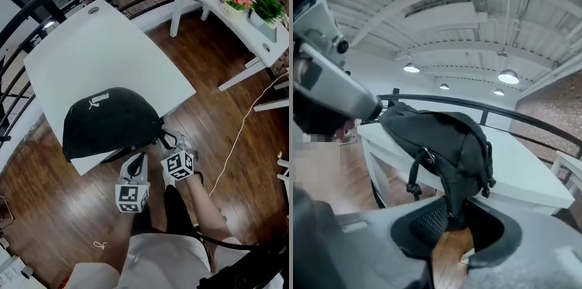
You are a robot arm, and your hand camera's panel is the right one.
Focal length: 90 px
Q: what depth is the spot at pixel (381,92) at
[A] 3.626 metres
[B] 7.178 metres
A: A
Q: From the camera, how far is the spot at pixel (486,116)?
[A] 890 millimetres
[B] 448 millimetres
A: A
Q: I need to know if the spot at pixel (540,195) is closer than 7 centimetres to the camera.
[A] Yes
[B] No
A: B
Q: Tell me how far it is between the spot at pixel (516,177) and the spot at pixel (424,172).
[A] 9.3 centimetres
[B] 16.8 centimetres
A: B
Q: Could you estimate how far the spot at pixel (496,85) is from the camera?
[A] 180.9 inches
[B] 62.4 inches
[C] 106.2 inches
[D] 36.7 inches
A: A
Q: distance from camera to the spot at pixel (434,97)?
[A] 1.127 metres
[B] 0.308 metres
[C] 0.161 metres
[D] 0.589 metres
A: A
